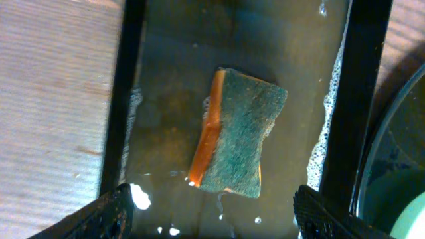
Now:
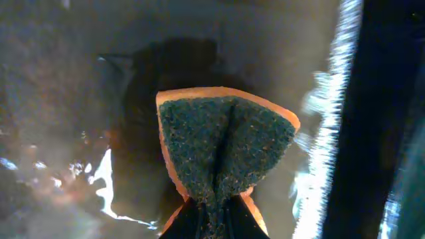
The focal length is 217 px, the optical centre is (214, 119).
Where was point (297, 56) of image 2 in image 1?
[309, 89]
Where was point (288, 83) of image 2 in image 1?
[304, 103]
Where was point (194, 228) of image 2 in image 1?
on the gripper
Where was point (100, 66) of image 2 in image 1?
[207, 82]
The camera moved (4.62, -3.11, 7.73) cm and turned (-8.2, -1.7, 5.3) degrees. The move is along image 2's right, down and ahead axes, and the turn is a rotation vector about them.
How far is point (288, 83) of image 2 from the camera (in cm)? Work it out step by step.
Match in image 1: (304, 103)
Lens distortion: small
Without the rotation = (304, 103) rotated by (8.2, 1.7, -5.3) degrees = (311, 62)
Parallax in x = 311 - 288 = 23 px
Pixels from centre = 311 - 214 = 97 px
Depth = (focal length * move right - pixels from centre * move ahead) / parallax = (217 * 4.62 - 97 * 7.73) / 23 = (1002.54 - 749.81) / 23 = 252.73 / 23 = 11.0 cm
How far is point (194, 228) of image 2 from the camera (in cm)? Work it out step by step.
Match in image 1: it moves with the camera, so can't triangulate
Depth by eye: about 5.9 cm
